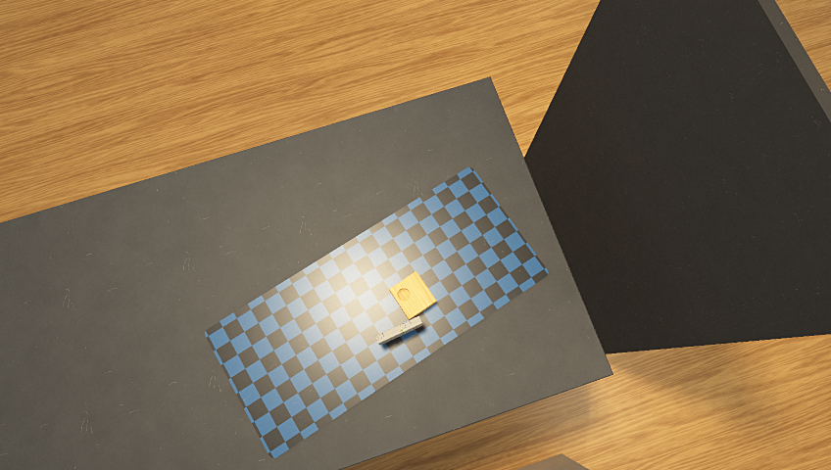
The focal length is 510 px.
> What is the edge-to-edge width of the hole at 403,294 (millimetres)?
About 24 millimeters.
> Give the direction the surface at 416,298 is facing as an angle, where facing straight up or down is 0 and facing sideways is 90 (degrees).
About 0 deg.
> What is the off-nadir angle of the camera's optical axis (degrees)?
About 15 deg.
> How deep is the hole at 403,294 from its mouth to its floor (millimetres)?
About 9 millimeters.
